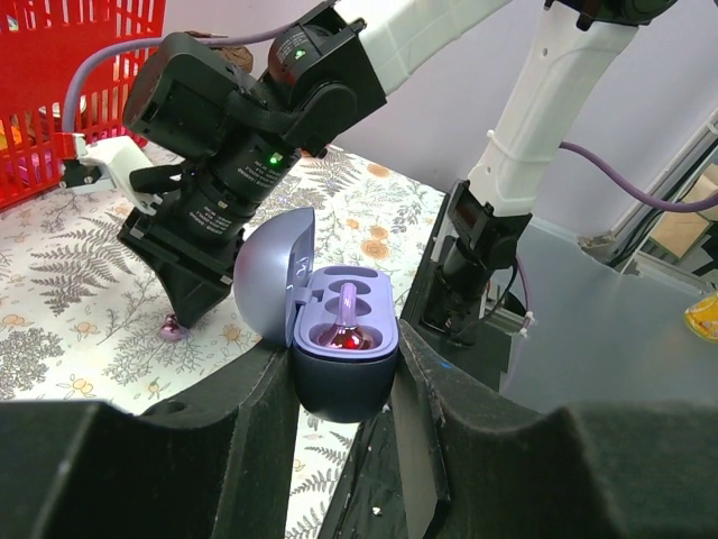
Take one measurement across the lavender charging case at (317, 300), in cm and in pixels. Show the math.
True size ~ 5.5 cm
Edge pixels: (264, 224), (386, 400)
Apparent size = sqrt((386 - 264)**2 + (400 - 224)**2) = 214 px
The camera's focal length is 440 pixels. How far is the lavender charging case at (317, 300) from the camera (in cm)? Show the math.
Depth = focal length * true size / apparent size = 440 * 5.5 / 214 = 11.3 cm
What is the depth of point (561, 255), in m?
0.731
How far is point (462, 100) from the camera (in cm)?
72.5
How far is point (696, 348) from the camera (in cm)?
64.3
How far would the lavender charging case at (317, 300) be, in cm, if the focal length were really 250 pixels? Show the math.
Depth = focal length * true size / apparent size = 250 * 5.5 / 214 = 6.4 cm
